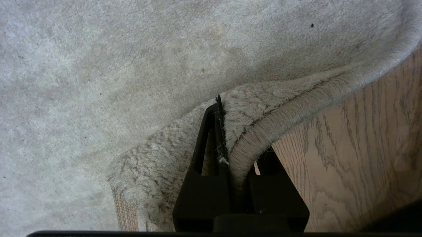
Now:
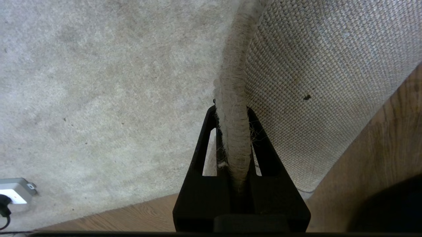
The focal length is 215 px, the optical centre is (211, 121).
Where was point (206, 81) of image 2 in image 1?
[60, 144]
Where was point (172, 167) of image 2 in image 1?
[55, 214]
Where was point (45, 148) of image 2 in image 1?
out of view
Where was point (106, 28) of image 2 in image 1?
out of view
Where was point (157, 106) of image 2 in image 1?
[22, 163]
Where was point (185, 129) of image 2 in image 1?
[56, 182]
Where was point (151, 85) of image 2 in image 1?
[11, 146]
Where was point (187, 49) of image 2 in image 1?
[33, 120]
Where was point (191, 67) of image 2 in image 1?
[43, 134]
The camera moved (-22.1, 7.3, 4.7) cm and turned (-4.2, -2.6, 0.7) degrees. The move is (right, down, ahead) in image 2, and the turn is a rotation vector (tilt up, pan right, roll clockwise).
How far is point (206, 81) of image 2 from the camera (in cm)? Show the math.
In image 1: (60, 144)
Lens distortion: small
Without the rotation = (60, 144) rotated by (4.2, 2.6, -0.7) degrees = (75, 129)
Shift in x = 75 − 206 = -131 px
Pixels from centre = 75 − 211 = -136 px
Depth = (focal length × move right − pixels from centre × move ahead) / shift = (215 × (-22.1) − (-136) × 4.7) / (-131) = (-4751.5 − (-639.2)) / (-131) = -4112.3 / (-131) = 31.4 cm
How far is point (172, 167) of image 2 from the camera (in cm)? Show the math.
In image 1: (55, 214)
Lens distortion: small
Without the rotation = (55, 214) rotated by (4.2, 2.6, -0.7) degrees = (74, 195)
Shift in x = 74 − 172 = -98 px
Pixels from centre = 74 − 211 = -137 px
Depth = (focal length × move right − pixels from centre × move ahead) / shift = (215 × (-22.1) − (-137) × 4.7) / (-98) = (-4751.5 − (-643.9)) / (-98) = -4107.6 / (-98) = 41.9 cm
